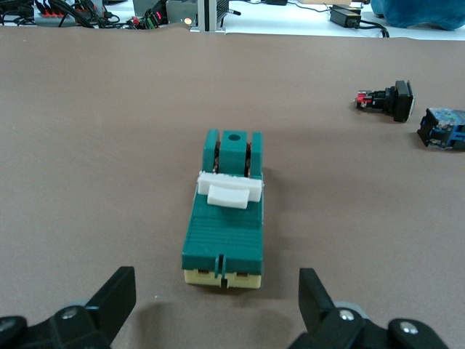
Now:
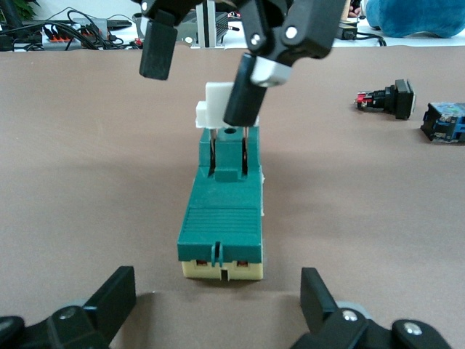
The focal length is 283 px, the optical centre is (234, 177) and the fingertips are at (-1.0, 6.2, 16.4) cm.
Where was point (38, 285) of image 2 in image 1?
[42, 286]
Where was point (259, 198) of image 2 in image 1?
[261, 210]
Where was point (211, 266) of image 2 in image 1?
[213, 276]
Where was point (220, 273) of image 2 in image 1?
[220, 281]
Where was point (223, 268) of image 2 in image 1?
[224, 277]
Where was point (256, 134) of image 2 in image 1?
[260, 141]
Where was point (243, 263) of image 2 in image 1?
[243, 273]
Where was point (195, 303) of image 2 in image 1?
[196, 309]
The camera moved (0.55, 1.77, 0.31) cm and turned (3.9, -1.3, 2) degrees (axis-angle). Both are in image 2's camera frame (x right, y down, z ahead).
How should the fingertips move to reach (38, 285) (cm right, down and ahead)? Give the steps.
Match in image 1: (42, 286)
Lens distortion: small
With the camera's turn undone = (42, 286) rotated by (-3.9, 1.3, -2) degrees = (50, 314)
Disparity in y = 314 - 285 = 29 px
Pixels from centre = 314 - 177 = 137 px
Depth = (focal length * move down - pixels from centre * move ahead) / disparity = (283 * 1.77 - 137 * 0.31) / 29 = (500.91 - 42.47) / 29 = 458.44 / 29 = 15.8 cm
Right of the camera ≈ -11.1 cm
Down from the camera ≈ 6.1 cm
From the fingertips = (right, down, depth) - fingertips = (-11.1, 6.1, 15.8) - (-1.0, 6.2, 16.4) = (-10.1, -0.1, -0.6) cm
Would the fingertips close on that exact spot? no
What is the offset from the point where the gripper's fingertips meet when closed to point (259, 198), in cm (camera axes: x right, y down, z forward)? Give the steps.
Match in image 1: (261, 210)
Lens distortion: small
With the camera's turn undone = (261, 210) rotated by (-3.9, 1.3, -2) degrees = (269, 229)
Disparity in y = 229 - 198 = 31 px
Pixels from centre = 229 - 177 = 52 px
Depth = (focal length * move down - pixels from centre * move ahead) / disparity = (283 * 1.77 - 52 * 0.31) / 31 = (500.91 - 16.12) / 31 = 484.79 / 31 = 15.6 cm
Right of the camera = (x - centre x) * depth / focal length = (259 - 234) * 15.6 / 283 = 1.4 cm
Down from the camera = (y - centre y) * depth / focal length = (198 - 177) * 15.6 / 283 = 1.2 cm
From the fingertips = (right, down, depth) - fingertips = (1.4, 1.2, 15.6) - (-1.0, 6.2, 16.4) = (2.4, -5.0, -0.8) cm
Would the fingertips close on that exact spot? no
